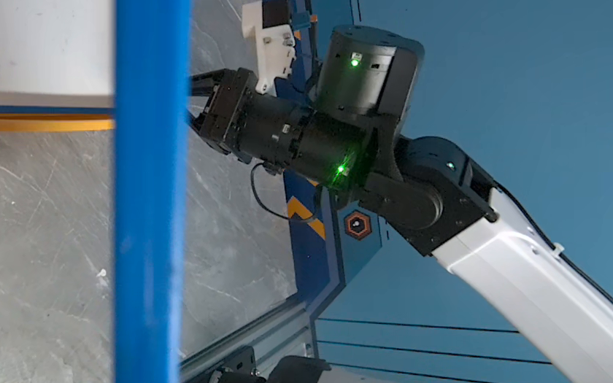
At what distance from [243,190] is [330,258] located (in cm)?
21.9

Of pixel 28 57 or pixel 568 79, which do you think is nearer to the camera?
pixel 28 57

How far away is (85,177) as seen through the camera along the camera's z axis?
0.453 m

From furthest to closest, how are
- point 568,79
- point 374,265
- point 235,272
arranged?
point 374,265
point 568,79
point 235,272

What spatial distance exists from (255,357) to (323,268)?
21.4cm

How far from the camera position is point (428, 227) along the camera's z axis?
0.427m

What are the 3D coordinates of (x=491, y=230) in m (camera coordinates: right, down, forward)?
(0.125, 0.026, 0.427)

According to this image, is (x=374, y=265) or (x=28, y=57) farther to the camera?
(x=374, y=265)

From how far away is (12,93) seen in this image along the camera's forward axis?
362 mm

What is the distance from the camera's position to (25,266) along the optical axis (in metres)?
0.380

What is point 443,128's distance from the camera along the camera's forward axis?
82.8 centimetres

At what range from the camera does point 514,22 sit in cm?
78.9

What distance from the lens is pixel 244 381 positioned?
0.612m

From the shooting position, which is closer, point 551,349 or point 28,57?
point 28,57

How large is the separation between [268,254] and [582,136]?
0.424 meters

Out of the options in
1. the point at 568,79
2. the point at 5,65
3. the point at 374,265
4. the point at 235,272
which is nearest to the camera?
the point at 5,65

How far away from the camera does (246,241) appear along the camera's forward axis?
74.3cm

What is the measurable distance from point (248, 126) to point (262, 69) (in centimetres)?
7.2

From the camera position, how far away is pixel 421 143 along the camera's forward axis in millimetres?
457

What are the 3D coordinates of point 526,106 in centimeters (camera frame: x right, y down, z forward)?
(27.3, -10.8, 79.3)

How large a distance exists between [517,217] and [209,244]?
1.135 ft

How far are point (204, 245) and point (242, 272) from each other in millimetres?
102

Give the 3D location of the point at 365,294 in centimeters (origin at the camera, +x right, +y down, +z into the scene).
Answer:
(8.1, 15.6, 87.9)
